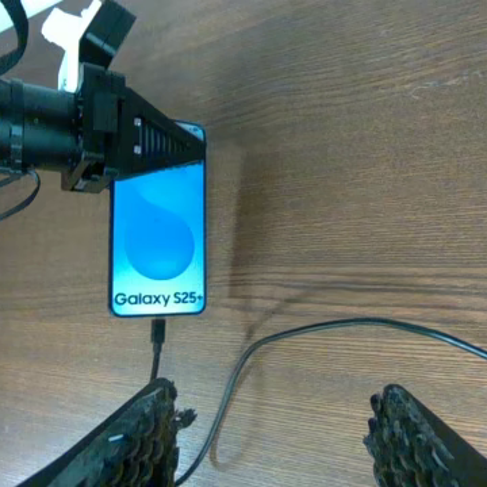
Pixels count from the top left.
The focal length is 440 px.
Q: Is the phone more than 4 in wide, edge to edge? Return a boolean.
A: false
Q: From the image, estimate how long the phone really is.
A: 4.3 in
